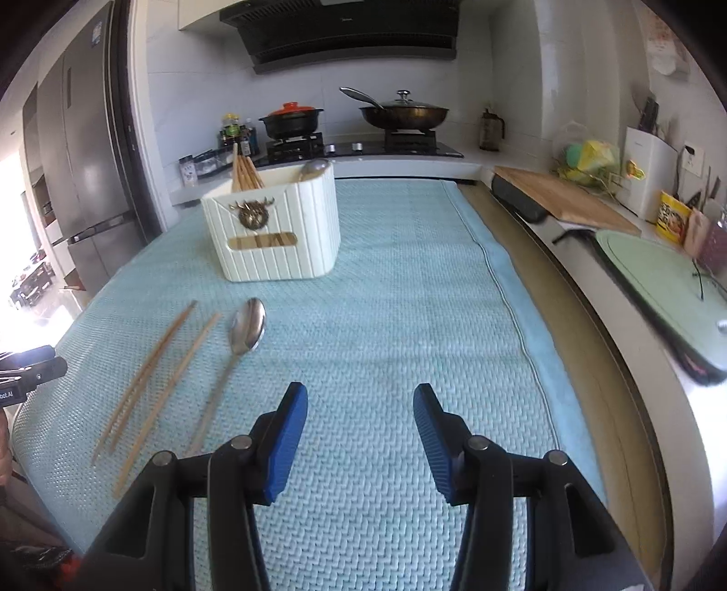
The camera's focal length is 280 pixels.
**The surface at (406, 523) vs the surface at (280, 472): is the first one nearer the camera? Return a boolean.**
False

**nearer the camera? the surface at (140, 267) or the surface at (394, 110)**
surface at (140, 267)

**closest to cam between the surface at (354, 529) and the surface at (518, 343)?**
surface at (354, 529)

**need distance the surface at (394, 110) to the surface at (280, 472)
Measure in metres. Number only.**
0.939

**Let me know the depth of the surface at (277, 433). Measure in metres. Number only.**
0.079

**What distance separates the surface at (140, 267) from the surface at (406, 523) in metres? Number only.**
0.627

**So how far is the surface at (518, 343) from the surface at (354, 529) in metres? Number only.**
0.217

